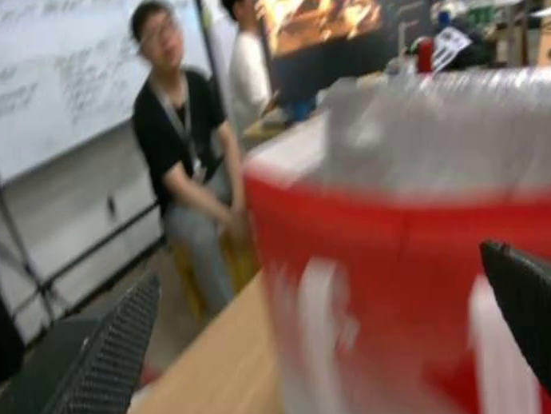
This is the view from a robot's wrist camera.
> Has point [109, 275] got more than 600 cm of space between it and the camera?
Nope.
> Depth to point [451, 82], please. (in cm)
~40.6 cm.
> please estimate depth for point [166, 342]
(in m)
~2.009 m.
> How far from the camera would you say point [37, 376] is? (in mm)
~77 mm.
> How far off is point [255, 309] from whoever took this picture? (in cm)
~69.8 cm.
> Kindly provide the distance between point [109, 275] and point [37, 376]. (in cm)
~262.7 cm.
